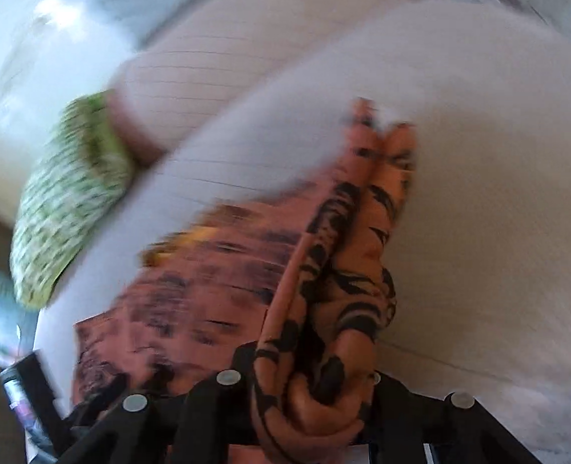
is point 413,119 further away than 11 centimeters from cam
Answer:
Yep.
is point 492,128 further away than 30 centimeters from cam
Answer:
Nope.
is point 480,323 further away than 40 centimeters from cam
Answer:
Nope.
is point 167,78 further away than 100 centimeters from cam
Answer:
Nope.
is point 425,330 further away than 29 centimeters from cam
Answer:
Nope.
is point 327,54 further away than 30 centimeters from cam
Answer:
Yep.
